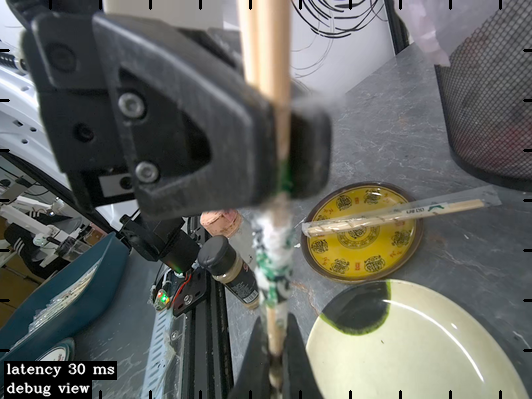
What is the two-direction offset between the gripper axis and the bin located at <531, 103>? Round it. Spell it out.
right by twenty centimetres, then up by seven centimetres

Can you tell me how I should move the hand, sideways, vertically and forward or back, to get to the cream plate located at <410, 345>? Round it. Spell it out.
right by eleven centimetres, then down by ten centimetres, then forward by six centimetres

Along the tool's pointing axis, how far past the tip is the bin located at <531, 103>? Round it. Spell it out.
thirteen centimetres

